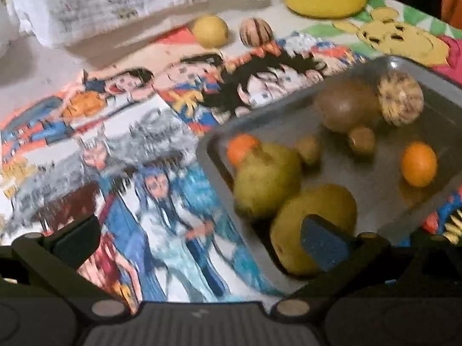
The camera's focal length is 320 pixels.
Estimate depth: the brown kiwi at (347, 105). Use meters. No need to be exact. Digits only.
0.27
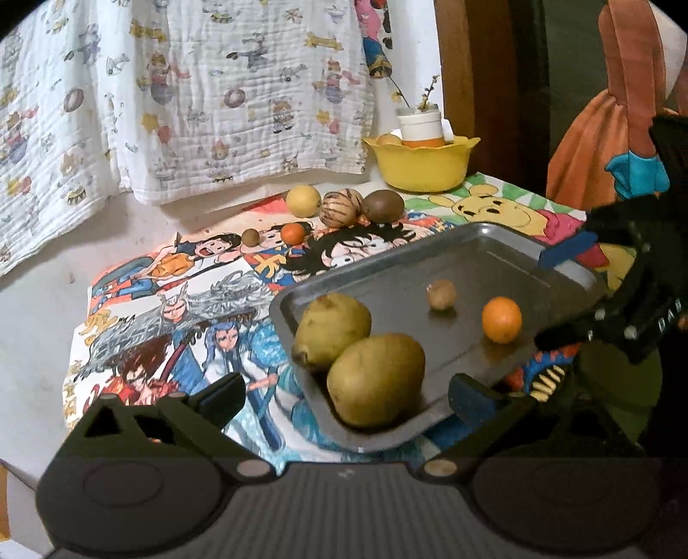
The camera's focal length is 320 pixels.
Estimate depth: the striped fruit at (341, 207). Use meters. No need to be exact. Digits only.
0.44
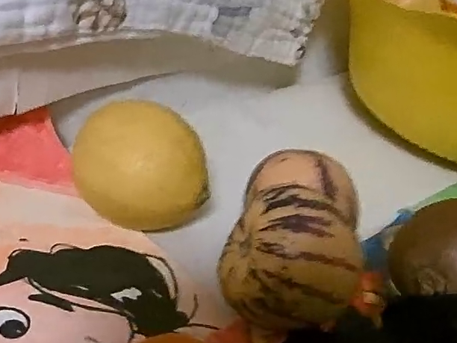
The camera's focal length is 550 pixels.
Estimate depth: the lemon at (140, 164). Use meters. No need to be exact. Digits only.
0.22
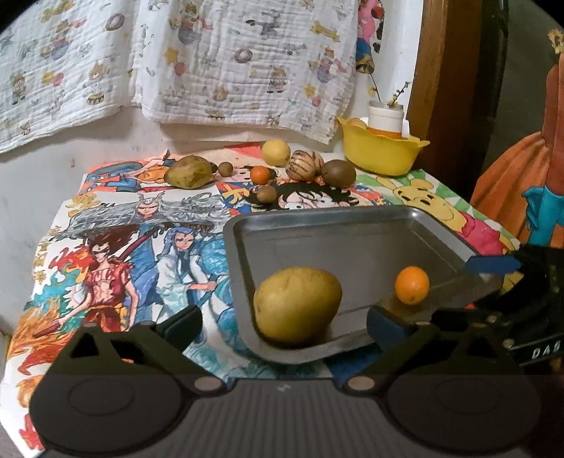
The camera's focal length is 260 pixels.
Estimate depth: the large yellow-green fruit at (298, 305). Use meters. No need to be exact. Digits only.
0.16
